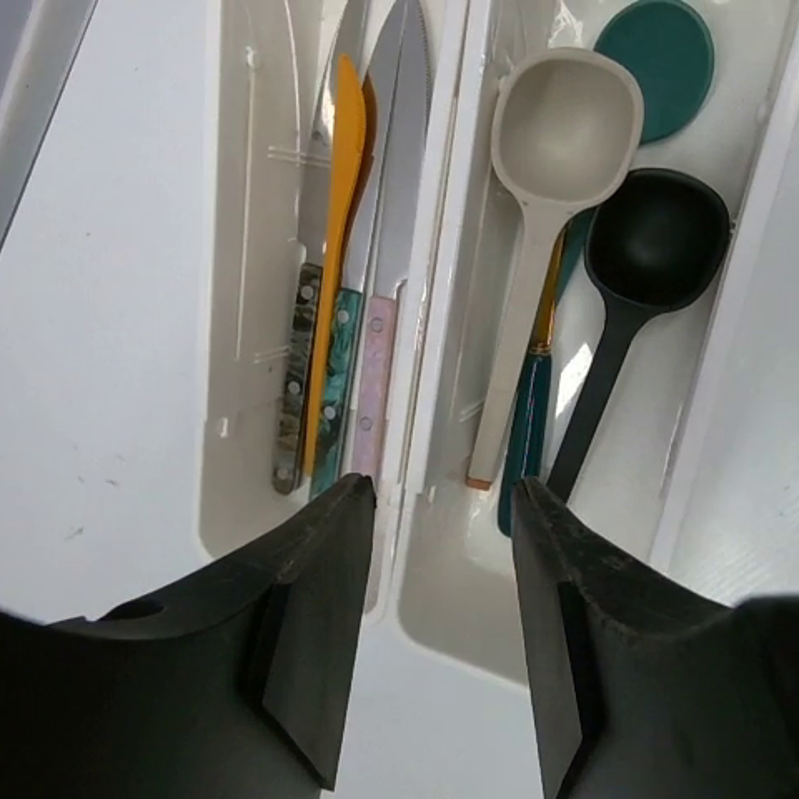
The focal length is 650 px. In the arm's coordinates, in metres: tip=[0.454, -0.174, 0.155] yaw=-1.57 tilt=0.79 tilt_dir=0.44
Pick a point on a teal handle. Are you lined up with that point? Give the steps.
Teal handle: pixel (533, 390)
Spot straight below the gripper: (568, 393)
Gap right in the picture ≈ -0.012 m
Gap up in the picture ≈ 0.002 m
Picture right, in the arm's axes = (cos(yaw), sin(yaw)) = (cos(-1.57), sin(-1.57)) = (0.001, -1.000)
Picture up, in the arm's axes = (-sin(yaw), cos(yaw)) = (1.000, 0.001)
Move = gap right × picture right + gap up × picture up = -0.012 × (0.001, -1.000) + 0.002 × (1.000, 0.001) = (0.002, 0.012) m
Goal = tip + move = (0.454, -0.174) + (0.002, 0.012) = (0.456, -0.162) m
Length of the move = √(0.002² + 0.012²) = 0.012 m
Lined up (within 0.02 m)? 0.012 < 0.02, so yes
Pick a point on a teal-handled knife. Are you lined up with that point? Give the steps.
Teal-handled knife: pixel (388, 45)
Spot straight below the gripper: (568, 393)
Gap right in the picture ≈ -0.075 m
Gap up in the picture ≈ 0.138 m
Picture right, in the arm's axes = (cos(yaw), sin(yaw)) = (cos(-1.57), sin(-1.57)) = (0.001, -1.000)
Picture up, in the arm's axes = (-sin(yaw), cos(yaw)) = (1.000, 0.001)
Move = gap right × picture right + gap up × picture up = -0.075 × (0.001, -1.000) + 0.138 × (1.000, 0.001) = (0.138, 0.075) m
Goal = tip + move = (0.454, -0.174) + (0.138, 0.075) = (0.592, -0.099) m
Length of the move = √(0.138² + 0.075²) = 0.157 m
Lined up (within 0.02 m)? 0.157 ≥ 0.02, so no
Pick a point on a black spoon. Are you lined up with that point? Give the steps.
Black spoon: pixel (660, 233)
Spot straight below the gripper: (568, 393)
Gap right in the picture ≈ 0.035 m
Gap up in the picture ≈ 0.060 m
Picture right, in the arm's axes = (cos(yaw), sin(yaw)) = (cos(-1.57), sin(-1.57)) = (0.001, -1.000)
Picture up, in the arm's axes = (-sin(yaw), cos(yaw)) = (1.000, 0.001)
Move = gap right × picture right + gap up × picture up = 0.035 × (0.001, -1.000) + 0.060 × (1.000, 0.001) = (0.060, -0.035) m
Goal = tip + move = (0.454, -0.174) + (0.060, -0.035) = (0.514, -0.209) m
Length of the move = √(0.060² + (-0.035)²) = 0.069 m
Lined up (within 0.02 m)? 0.069 ≥ 0.02, so no
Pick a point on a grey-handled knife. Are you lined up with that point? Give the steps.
Grey-handled knife: pixel (288, 445)
Spot straight below the gripper: (568, 393)
Gap right in the picture ≈ -0.136 m
Gap up in the picture ≈ -0.033 m
Picture right, in the arm's axes = (cos(yaw), sin(yaw)) = (cos(-1.57), sin(-1.57)) = (0.001, -1.000)
Picture up, in the arm's axes = (-sin(yaw), cos(yaw)) = (1.000, 0.001)
Move = gap right × picture right + gap up × picture up = -0.136 × (0.001, -1.000) + (-0.033) × (1.000, 0.001) = (-0.033, 0.136) m
Goal = tip + move = (0.454, -0.174) + (-0.033, 0.136) = (0.421, -0.038) m
Length of the move = √((-0.033)² + 0.136²) = 0.140 m
Lined up (within 0.02 m)? 0.140 ≥ 0.02, so no
